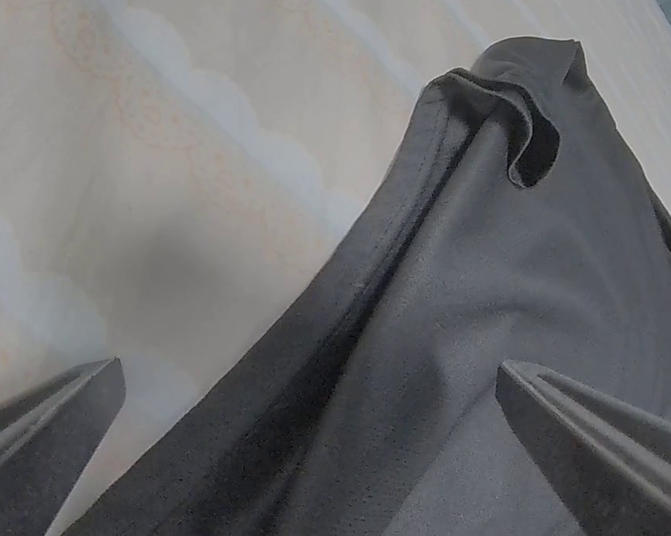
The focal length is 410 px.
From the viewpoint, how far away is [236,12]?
4.62 inches

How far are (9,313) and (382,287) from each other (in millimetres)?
106

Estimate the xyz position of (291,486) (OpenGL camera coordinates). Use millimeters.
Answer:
(-11, -60, -108)

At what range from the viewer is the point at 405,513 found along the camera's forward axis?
130 mm

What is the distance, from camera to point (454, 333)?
0.147 m

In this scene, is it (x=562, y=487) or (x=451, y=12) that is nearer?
(x=562, y=487)

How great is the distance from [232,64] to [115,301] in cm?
8.0

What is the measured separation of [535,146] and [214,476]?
17.1 centimetres

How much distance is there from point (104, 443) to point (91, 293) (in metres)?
0.037

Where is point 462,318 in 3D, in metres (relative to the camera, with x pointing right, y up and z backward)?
(0.047, -0.020, -0.151)

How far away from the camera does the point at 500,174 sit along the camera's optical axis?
16.9 cm

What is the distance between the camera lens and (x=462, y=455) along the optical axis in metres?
0.146

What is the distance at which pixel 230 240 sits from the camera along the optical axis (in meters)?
0.111

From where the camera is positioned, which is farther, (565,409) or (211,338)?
(211,338)

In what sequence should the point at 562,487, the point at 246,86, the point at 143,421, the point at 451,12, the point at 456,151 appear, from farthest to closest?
the point at 451,12
the point at 456,151
the point at 246,86
the point at 143,421
the point at 562,487

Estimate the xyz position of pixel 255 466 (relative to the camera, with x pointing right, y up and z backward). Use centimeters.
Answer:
(-2.0, -5.2, -10.3)

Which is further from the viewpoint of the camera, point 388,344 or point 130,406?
point 388,344

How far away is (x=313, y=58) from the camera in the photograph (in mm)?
134

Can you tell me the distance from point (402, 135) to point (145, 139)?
0.097 metres

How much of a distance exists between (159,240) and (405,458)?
4.00 inches

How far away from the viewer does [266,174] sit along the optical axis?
0.120 m

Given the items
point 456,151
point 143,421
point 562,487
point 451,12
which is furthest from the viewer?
point 451,12

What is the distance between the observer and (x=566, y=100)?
0.226 metres
